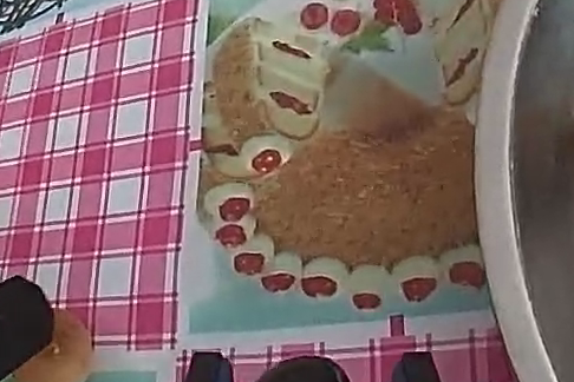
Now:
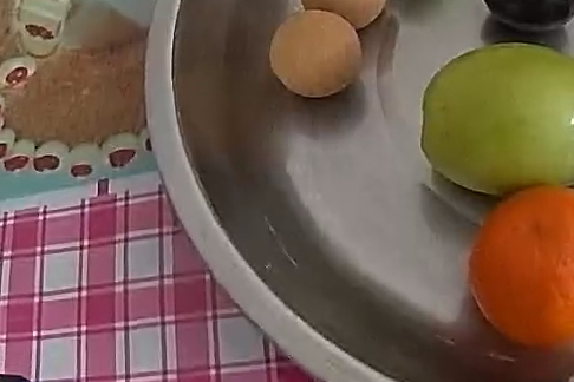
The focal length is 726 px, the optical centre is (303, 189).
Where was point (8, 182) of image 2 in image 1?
[270, 306]
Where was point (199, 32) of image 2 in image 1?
[531, 150]
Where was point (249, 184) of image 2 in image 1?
out of view
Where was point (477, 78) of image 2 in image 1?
out of view
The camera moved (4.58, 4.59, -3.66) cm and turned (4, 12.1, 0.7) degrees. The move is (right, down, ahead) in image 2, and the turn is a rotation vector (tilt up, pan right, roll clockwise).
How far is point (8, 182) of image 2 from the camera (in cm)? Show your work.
Same point in image 1: (270, 306)
Lens distortion: too large to triangulate
Depth ≈ 21.5 cm
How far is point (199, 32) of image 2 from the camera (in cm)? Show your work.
Same point in image 1: (531, 150)
Lens distortion: too large to triangulate
Depth ≈ 19.8 cm
